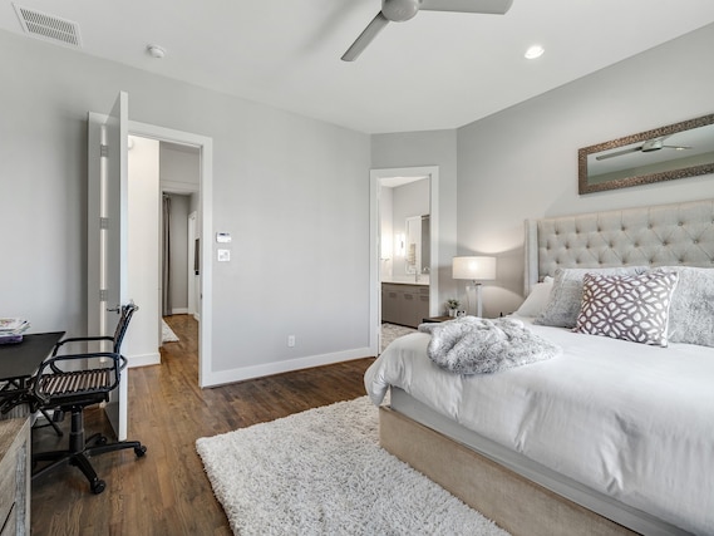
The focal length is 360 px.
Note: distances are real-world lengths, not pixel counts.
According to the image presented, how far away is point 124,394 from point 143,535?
97 cm

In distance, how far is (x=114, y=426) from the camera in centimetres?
230

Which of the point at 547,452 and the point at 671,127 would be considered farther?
the point at 671,127

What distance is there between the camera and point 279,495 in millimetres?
1705

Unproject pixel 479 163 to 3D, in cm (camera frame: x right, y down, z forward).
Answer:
(132, -112, 387)

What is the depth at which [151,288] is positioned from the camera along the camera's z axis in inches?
161

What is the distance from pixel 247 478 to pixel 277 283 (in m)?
2.11

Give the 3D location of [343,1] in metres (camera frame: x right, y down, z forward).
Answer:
(-0.08, -1.59, 2.15)

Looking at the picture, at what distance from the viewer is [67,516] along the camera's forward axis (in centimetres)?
159

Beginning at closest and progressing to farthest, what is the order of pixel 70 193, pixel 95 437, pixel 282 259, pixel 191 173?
pixel 95 437, pixel 70 193, pixel 282 259, pixel 191 173

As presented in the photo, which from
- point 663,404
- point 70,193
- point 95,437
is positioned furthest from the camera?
point 70,193

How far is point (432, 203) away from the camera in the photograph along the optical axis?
4.18 metres

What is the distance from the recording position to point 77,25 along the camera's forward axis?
237 centimetres

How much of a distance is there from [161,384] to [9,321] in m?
1.58

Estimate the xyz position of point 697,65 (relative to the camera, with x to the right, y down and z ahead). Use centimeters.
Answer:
(229, -136, 244)

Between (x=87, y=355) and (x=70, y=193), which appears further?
(x=70, y=193)

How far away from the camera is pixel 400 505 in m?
1.63

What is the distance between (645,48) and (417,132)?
2123mm

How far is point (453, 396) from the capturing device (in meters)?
1.60

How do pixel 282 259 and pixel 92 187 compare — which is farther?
pixel 282 259

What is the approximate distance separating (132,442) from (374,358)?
8.92ft

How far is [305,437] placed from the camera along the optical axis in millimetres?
2284

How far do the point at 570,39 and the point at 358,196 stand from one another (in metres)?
2.42
